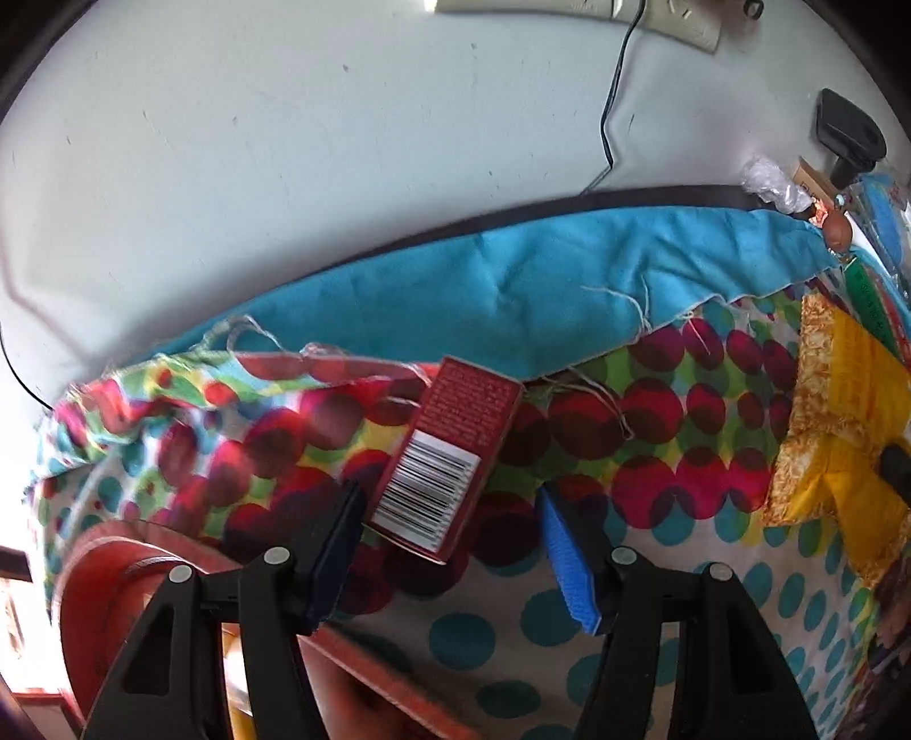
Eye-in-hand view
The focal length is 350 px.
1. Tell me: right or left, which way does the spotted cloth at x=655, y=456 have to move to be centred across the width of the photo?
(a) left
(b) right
a
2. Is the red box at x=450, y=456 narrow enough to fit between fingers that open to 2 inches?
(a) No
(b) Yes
b
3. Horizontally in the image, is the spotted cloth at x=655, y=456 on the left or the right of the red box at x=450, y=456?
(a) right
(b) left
a
